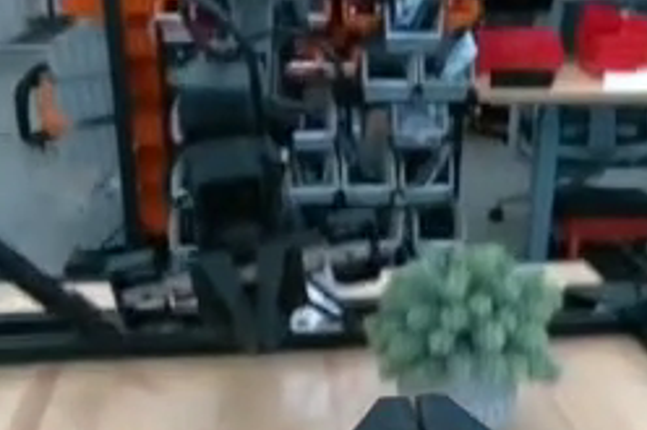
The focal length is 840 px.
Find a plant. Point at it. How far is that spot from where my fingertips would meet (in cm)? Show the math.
Where the fingertips would meet: pixel (409, 427), depth ≈ 10.9 cm
Plant: pixel (460, 321), depth ≈ 57.8 cm
Forward = object depth − fingertip depth = 57.8 − 10.9 = 46.9 cm
Right of the fingertips ≈ 8.0 cm
Down from the fingertips ≈ 0.8 cm
Distance = √(forward² + right² + down²) = √(46.9² + 8.0² + 0.8²) = 47.6 cm
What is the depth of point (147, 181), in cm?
257.0
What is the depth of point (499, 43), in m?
2.31
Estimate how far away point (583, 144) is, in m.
3.02
